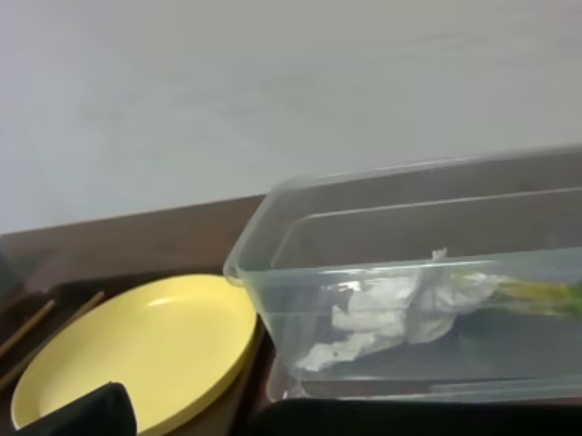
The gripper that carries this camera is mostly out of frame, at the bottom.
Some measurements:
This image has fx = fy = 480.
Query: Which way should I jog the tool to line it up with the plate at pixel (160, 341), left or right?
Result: left
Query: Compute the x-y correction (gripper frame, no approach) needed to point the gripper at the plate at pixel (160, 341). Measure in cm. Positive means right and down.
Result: (-17.1, 16.7)
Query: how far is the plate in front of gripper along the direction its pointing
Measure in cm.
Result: 26.1
